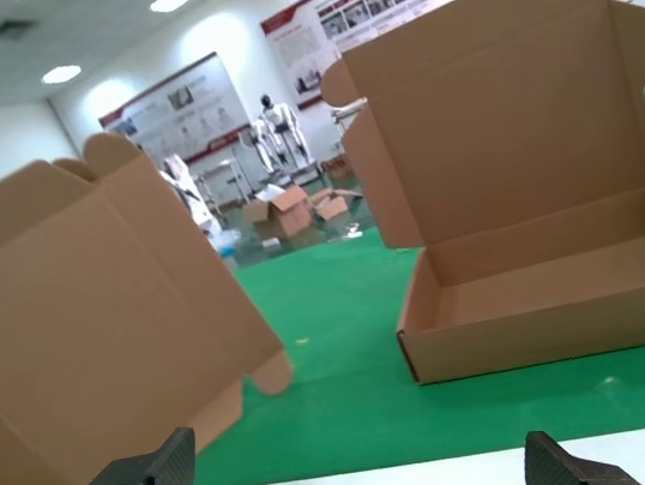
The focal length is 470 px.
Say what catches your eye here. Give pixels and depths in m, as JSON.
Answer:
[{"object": "open box", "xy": [556, 285], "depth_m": 0.465}, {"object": "leaning boxes", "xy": [91, 345], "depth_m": 0.399}]

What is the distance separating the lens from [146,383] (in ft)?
1.373

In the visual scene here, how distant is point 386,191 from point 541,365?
256mm

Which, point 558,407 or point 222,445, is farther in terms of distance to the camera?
point 222,445

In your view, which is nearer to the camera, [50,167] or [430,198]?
[50,167]

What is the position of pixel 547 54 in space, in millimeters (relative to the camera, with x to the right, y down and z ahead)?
(225, -188, 459)

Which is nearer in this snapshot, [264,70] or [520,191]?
[520,191]

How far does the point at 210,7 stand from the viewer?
201.24 inches

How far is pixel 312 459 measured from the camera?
0.367m

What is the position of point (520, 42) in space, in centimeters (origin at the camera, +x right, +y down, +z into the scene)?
(19.8, -20.0, 46.1)

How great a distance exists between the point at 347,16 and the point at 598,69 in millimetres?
5050

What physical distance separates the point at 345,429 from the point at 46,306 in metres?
0.263

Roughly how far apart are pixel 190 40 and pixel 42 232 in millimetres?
5476

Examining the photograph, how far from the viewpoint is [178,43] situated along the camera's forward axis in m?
5.267

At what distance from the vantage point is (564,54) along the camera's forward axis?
1.495 feet

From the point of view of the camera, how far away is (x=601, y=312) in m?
0.330

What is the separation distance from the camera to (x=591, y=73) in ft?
1.497

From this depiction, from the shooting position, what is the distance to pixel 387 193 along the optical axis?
0.537 m
